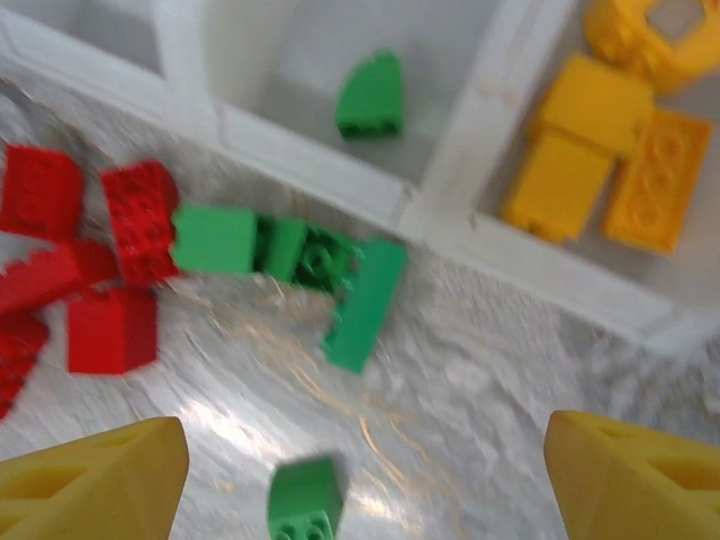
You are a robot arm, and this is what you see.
Prompt: Suppose a straight sweep across the picture passes the orange lego seen at (664, 42) and then the green lego seen at (368, 113). Does it end on the left or right side?
Options: right | left
Response: left

Prompt: Measured horizontally, which is nearer the right border of the photo: the small orange plastic brick seen at (650, 197) or the green lego seen at (368, 113)?
Options: the green lego | the small orange plastic brick
Response: the small orange plastic brick

Prompt: With the picture turned half a revolution, where would the orange lego seen at (664, 42) lie relative to the gripper, right or left?
Options: right | left
Response: left

